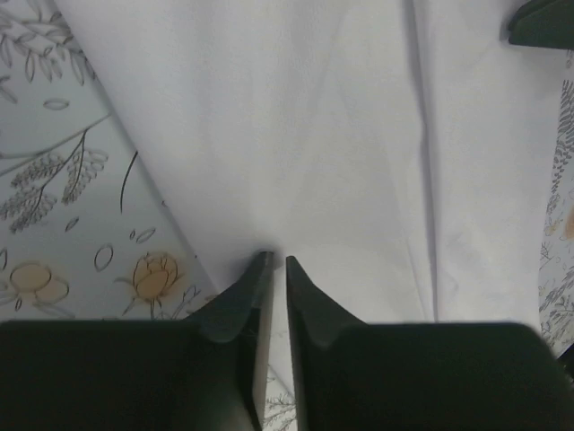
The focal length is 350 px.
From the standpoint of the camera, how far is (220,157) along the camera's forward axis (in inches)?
4.92

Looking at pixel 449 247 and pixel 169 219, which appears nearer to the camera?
pixel 169 219

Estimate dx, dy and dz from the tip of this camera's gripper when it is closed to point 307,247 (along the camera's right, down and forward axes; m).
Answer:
(0.014, -0.005, 0.011)

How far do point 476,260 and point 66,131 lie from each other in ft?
0.780

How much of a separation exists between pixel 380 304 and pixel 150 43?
172mm

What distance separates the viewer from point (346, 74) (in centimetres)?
13.9

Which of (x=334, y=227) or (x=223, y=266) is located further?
(x=334, y=227)

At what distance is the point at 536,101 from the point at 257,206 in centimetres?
18.3

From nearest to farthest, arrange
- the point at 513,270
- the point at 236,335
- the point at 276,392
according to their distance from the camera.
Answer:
1. the point at 236,335
2. the point at 276,392
3. the point at 513,270

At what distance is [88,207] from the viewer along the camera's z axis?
0.364 feet

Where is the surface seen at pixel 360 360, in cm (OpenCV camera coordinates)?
(0.9, 1.7, 4.1)

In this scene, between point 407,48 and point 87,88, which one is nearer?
point 87,88

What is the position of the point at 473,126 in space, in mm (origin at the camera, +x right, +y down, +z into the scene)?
(102, -49, 185)

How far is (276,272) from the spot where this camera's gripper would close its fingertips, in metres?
0.010

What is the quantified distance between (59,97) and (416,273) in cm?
19.2

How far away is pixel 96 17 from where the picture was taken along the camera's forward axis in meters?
0.094

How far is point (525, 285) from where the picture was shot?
277 mm

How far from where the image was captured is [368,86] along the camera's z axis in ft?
0.480

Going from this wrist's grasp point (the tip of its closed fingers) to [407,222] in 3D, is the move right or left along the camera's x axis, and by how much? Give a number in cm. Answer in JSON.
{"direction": "right", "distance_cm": 6.9}

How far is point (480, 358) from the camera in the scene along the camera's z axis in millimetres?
31

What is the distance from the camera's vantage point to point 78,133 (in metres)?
0.102

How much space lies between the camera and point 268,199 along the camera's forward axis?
0.142 m

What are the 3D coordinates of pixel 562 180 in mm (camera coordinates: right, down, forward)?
(217, -30, 267)

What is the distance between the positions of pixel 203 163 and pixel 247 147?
0.018m

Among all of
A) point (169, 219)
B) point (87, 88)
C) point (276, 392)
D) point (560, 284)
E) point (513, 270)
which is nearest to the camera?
point (87, 88)

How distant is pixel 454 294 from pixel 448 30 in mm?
162

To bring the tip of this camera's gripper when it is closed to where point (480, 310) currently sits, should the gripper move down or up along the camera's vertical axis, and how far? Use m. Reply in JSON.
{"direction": "down", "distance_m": 0.050}
